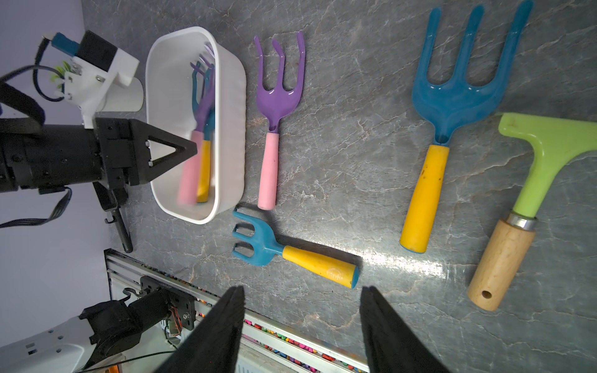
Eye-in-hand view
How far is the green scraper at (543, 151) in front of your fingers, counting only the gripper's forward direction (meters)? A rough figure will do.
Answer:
~0.09 meters
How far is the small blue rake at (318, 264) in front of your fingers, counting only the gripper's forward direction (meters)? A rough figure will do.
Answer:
~0.13 meters
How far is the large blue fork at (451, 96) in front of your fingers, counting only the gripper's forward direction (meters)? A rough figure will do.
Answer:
~0.15 meters
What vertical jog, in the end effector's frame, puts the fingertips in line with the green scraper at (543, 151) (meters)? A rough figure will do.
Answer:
0.04 meters up
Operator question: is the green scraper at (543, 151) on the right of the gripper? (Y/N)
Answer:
Y
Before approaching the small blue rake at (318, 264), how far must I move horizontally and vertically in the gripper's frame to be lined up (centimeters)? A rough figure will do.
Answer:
2 centimeters to the right, then 12 centimeters down
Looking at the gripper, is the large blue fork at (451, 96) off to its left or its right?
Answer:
right
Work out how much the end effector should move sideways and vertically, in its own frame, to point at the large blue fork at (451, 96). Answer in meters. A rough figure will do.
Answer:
0.14 meters to the right, then 0.07 meters up
